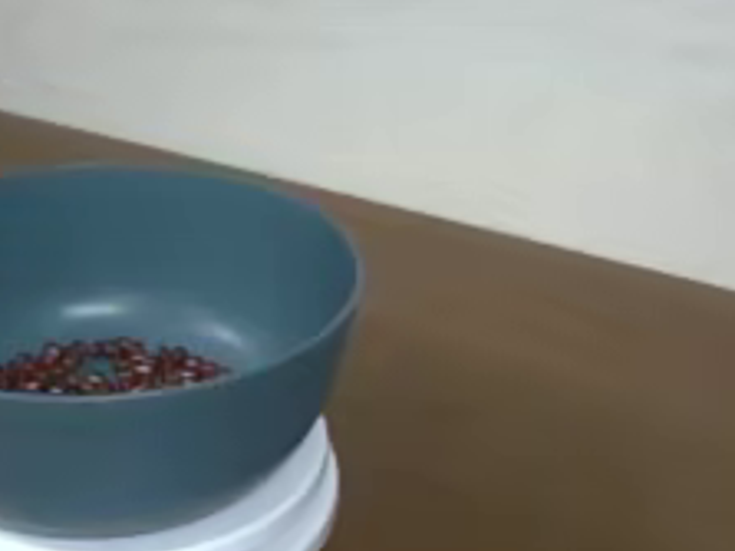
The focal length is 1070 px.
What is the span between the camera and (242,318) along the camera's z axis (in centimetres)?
40.4

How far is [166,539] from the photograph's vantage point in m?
0.314

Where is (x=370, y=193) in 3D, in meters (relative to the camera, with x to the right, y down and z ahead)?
(0.001, -0.051, 0.683)

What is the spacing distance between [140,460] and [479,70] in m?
0.403

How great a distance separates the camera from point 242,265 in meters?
0.403

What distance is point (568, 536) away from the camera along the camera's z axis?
0.398 m

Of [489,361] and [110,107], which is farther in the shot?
[110,107]

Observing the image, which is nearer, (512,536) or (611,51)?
(512,536)

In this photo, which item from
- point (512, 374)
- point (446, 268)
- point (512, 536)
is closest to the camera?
point (512, 536)

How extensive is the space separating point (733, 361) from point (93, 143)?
43.9 cm

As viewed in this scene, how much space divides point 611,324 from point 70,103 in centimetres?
41.2

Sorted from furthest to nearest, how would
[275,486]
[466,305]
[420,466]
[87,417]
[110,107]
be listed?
[110,107]
[466,305]
[420,466]
[275,486]
[87,417]

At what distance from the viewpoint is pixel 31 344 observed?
0.401 m

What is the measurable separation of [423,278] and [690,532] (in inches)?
8.88

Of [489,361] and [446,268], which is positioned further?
[446,268]

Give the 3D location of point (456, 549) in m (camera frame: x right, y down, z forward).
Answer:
(0.032, 0.100, 0.386)

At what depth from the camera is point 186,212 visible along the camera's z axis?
0.410 meters

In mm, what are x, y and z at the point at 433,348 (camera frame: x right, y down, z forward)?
(31, 36, 518)

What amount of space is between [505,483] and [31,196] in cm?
21.5

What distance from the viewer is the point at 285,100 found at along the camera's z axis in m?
0.684

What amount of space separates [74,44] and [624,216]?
15.12 inches

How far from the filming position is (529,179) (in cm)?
63.8

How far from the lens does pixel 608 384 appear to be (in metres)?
0.504
